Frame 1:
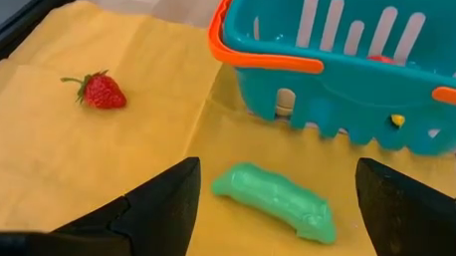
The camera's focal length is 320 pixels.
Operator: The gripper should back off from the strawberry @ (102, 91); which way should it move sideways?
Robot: Right.
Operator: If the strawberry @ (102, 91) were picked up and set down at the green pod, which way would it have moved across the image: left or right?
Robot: Right.
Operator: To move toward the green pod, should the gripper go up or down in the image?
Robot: Down.
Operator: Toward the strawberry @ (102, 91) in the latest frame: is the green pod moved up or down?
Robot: Up.
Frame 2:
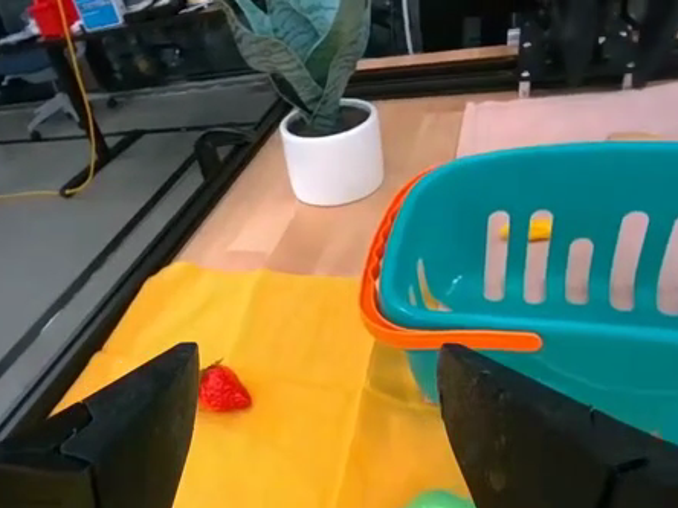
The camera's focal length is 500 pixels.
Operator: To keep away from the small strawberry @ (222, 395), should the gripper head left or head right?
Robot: Right.
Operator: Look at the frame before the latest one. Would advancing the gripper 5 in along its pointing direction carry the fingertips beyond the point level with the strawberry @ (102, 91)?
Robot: No.
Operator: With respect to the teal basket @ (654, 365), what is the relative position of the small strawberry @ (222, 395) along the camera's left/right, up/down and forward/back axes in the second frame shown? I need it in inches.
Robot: 6.9 in to the left, 1.6 in down, 5.0 in forward.
